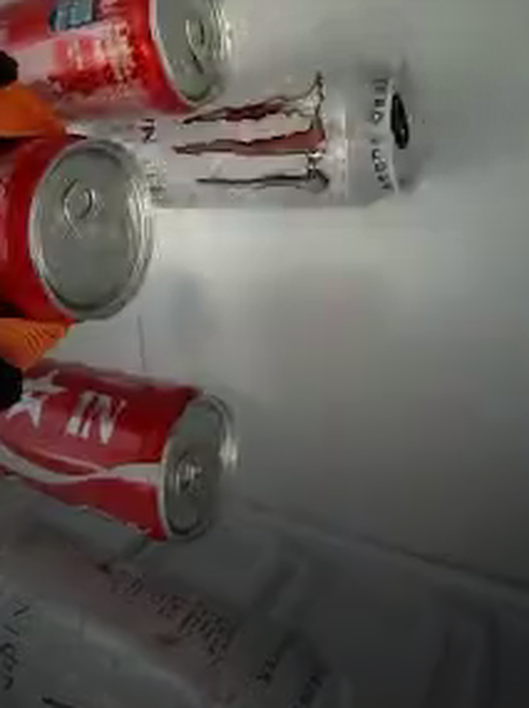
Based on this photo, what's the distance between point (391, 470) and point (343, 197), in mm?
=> 158
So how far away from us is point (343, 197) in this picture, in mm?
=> 265
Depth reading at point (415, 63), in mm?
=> 283
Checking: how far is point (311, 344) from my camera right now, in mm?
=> 348
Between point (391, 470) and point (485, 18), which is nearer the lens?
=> point (485, 18)
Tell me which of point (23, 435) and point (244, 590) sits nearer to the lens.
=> point (23, 435)
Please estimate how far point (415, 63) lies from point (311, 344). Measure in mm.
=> 155
